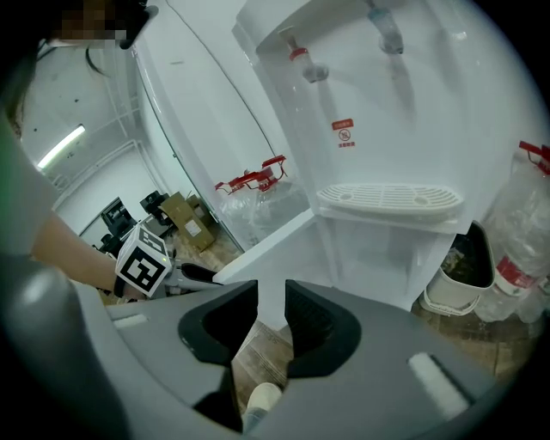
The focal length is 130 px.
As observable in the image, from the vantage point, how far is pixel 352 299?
0.066 metres

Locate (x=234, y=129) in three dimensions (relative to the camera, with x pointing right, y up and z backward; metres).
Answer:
(-0.220, 0.467, -0.588)

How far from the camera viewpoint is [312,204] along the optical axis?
0.278 meters

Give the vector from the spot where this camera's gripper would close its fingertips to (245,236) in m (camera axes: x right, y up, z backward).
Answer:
(-0.158, -0.046, -0.574)

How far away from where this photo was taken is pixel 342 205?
0.642 feet

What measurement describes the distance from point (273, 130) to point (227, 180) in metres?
0.403

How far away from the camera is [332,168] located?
8.66 inches

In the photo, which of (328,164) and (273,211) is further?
(273,211)

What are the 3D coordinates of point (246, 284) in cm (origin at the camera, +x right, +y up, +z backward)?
(-2.4, -5.2, -9.6)

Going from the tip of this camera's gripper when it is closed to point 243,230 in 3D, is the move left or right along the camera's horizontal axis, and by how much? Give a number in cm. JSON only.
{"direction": "left", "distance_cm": 16.2}

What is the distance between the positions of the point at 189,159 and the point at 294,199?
0.615 metres

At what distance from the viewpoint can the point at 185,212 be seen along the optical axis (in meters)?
1.186

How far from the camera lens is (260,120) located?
0.476 m

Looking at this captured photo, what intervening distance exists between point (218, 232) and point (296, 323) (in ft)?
5.364

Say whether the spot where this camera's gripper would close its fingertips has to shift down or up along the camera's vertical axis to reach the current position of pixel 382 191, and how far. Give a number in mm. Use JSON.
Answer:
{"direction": "up", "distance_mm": 94}

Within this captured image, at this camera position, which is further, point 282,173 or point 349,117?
point 282,173

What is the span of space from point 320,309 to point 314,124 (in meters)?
0.247

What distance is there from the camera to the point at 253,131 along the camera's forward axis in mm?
531

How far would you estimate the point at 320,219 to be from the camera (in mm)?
309

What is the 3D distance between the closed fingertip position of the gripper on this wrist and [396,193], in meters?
0.204

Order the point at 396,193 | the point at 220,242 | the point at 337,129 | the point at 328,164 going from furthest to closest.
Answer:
the point at 220,242, the point at 328,164, the point at 337,129, the point at 396,193

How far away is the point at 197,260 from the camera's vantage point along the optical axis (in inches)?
48.26

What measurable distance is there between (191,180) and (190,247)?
1380 mm

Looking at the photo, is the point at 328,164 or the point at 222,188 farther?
the point at 222,188

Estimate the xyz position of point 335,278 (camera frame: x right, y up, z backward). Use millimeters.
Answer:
(225, -230, -444)

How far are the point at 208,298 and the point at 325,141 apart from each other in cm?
25.6

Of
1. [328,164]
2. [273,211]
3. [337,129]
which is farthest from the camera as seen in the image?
[273,211]
